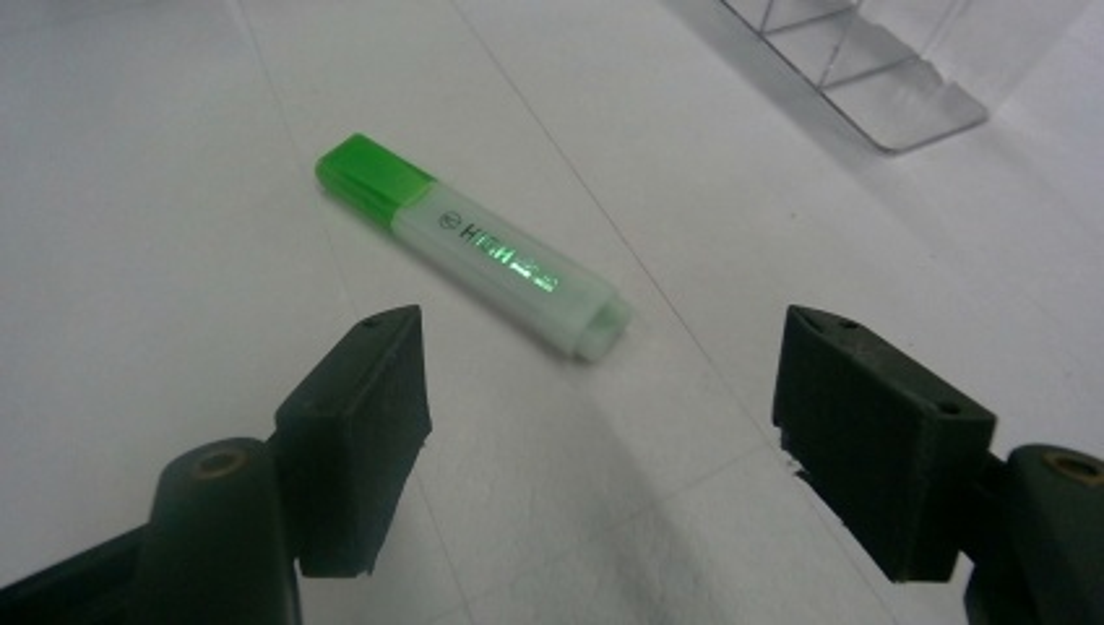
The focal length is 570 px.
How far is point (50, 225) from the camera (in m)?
0.20
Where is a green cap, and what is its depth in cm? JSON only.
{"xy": [363, 173], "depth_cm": 19.2}
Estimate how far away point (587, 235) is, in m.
0.20
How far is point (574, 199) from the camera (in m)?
0.21
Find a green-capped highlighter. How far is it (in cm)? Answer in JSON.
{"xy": [550, 292], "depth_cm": 16.7}
